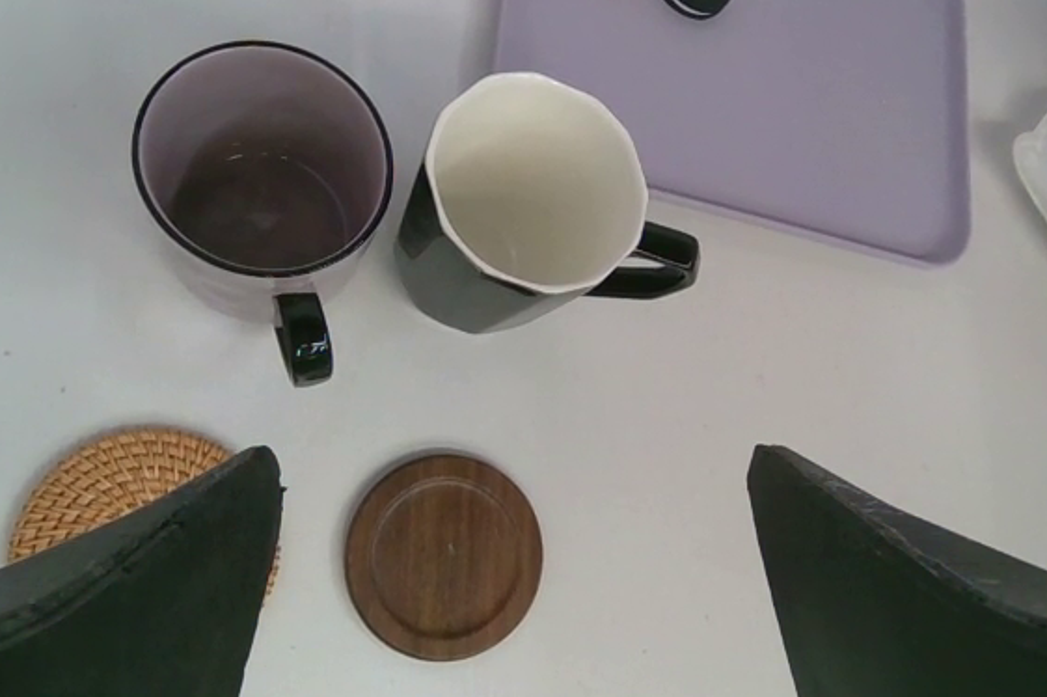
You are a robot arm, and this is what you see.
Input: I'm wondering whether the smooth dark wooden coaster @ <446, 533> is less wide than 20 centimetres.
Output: yes
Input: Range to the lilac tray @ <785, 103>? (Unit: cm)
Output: 46.9 centimetres
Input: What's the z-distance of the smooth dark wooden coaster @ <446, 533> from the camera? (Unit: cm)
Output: 35.8 centimetres
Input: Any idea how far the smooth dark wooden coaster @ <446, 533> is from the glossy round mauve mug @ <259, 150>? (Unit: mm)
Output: 190 millimetres
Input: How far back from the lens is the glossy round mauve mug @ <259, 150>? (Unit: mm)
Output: 354 millimetres
